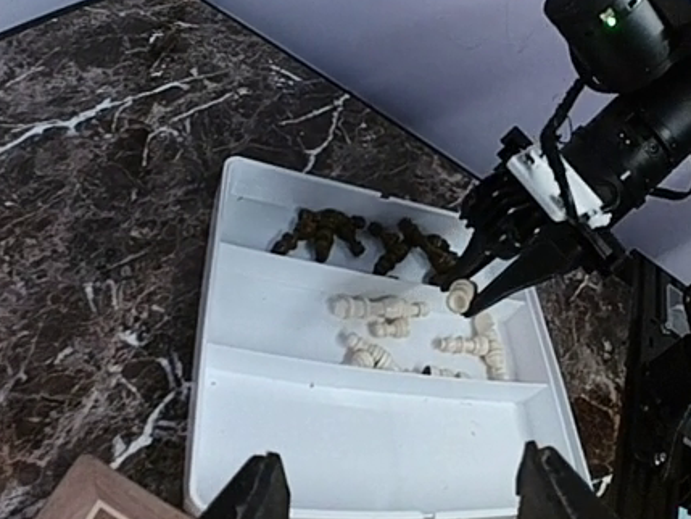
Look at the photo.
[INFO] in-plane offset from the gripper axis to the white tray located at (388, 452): left: 0.4 centimetres, down: 21.8 centimetres
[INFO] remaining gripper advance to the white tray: 17.9 centimetres
